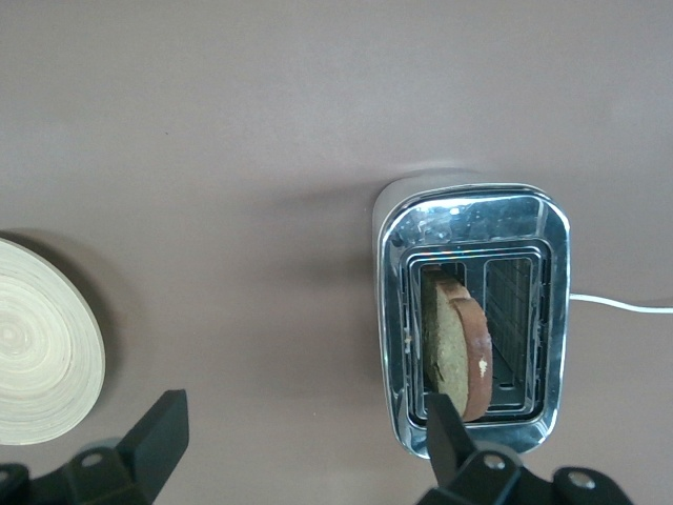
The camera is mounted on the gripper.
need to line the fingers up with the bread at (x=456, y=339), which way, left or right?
That's right.
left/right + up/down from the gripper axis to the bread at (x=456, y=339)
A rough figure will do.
The gripper should go 10 centimetres right and 2 centimetres down.
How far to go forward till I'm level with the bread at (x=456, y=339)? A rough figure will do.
Around 14 centimetres forward.
